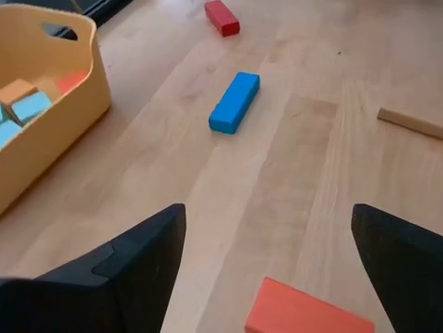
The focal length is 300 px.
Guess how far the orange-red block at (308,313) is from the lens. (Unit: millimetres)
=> roughly 152 millimetres
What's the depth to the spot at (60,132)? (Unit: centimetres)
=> roughly 26.4 centimetres
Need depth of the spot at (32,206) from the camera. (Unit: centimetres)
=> roughly 25.1 centimetres
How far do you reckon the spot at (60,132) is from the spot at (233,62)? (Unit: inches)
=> roughly 7.8 inches
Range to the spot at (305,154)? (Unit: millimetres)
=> roughly 255 millimetres
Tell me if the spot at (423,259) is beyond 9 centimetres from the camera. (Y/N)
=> N
